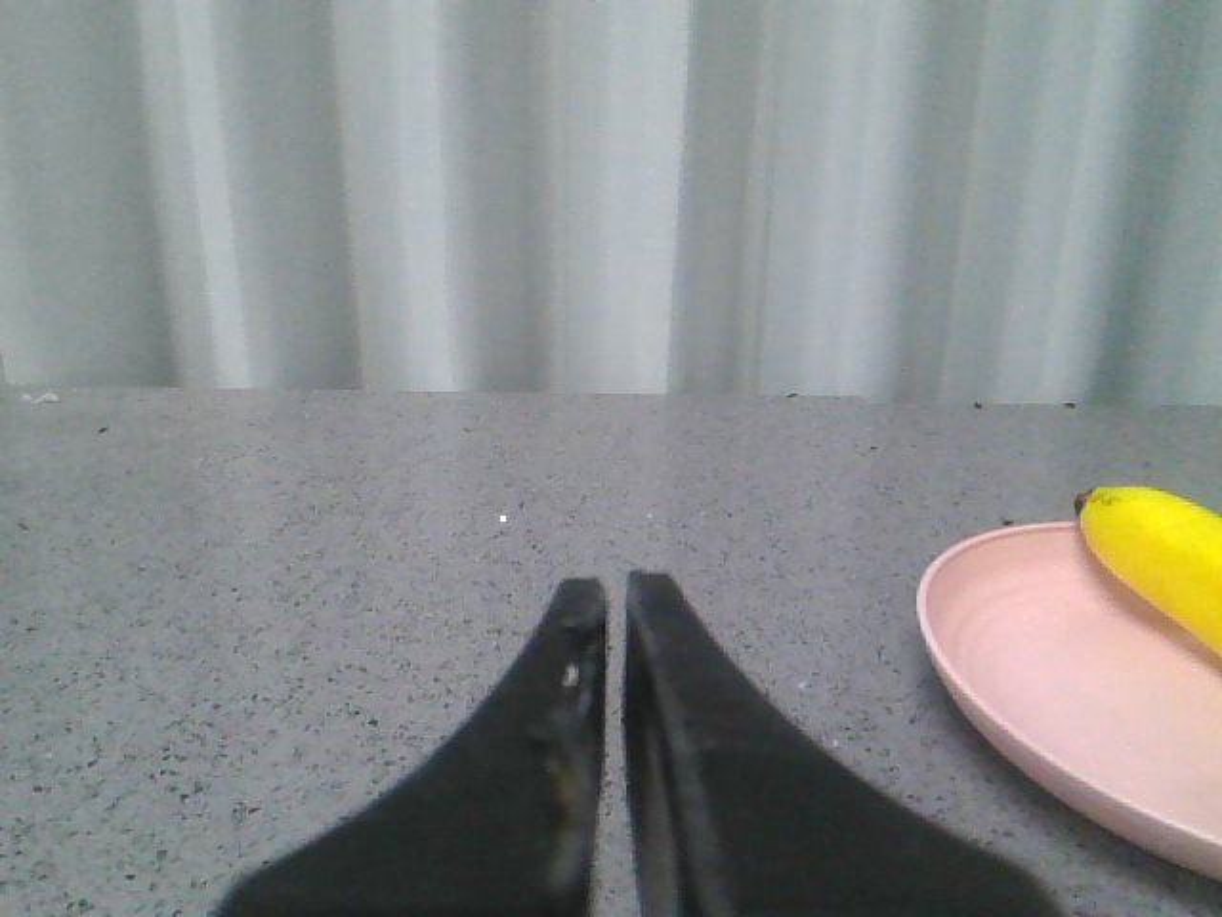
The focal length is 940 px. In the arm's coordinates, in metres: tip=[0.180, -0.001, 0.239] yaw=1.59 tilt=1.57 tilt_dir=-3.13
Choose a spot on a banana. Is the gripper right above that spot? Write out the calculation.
Banana: pixel (1152, 535)
Spot straight below the gripper: below the image
Offset right in the image: about 0.218 m
Offset up in the image: about 0.226 m
Image right, in the arm's axes = (cos(yaw), sin(yaw)) = (cos(1.59), sin(1.59)) = (-0.019, 1.000)
Image up, in the arm's axes = (-sin(yaw), cos(yaw)) = (-1.000, -0.019)
Move = offset right * image right + offset up * image up = 0.218 * (-0.019, 1.000) + 0.226 * (-1.000, -0.019) = (-0.230, 0.214) m
New position = tip + move = (0.180, -0.001) + (-0.230, 0.214) = (-0.050, 0.213) m
Distance to move = sqrt((-0.230)^2 + 0.214^2) = 0.314 m
Lined up (within 0.02 m)? 0.314 >= 0.02, so no
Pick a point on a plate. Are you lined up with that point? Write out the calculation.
Plate: pixel (1083, 682)
Spot straight below the gripper: below the image
Offset right in the image: about 0.186 m
Offset up in the image: about 0.191 m
Image right, in the arm's axes = (cos(yaw), sin(yaw)) = (cos(1.59), sin(1.59)) = (-0.019, 1.000)
Image up, in the arm's axes = (-sin(yaw), cos(yaw)) = (-1.000, -0.019)
Move = offset right * image right + offset up * image up = 0.186 * (-0.019, 1.000) + 0.191 * (-1.000, -0.019) = (-0.195, 0.182) m
New position = tip + move = (0.180, -0.001) + (-0.195, 0.182) = (-0.015, 0.181) m
Distance to move = sqrt((-0.195)^2 + 0.182^2) = 0.267 m
Lined up (within 0.02 m)? 0.267 >= 0.02, so no
